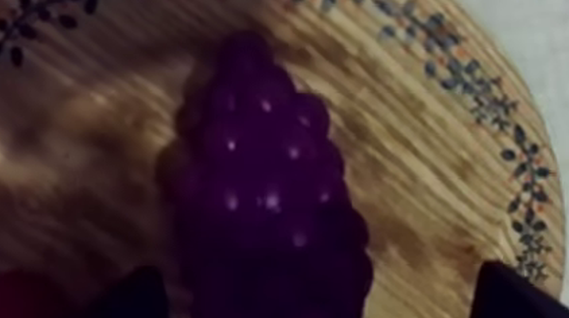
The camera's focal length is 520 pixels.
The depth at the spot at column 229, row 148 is 6 in.
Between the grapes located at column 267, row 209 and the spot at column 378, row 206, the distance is 3 in.
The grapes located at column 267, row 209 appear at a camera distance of 6 in.
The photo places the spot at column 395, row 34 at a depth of 8 in.
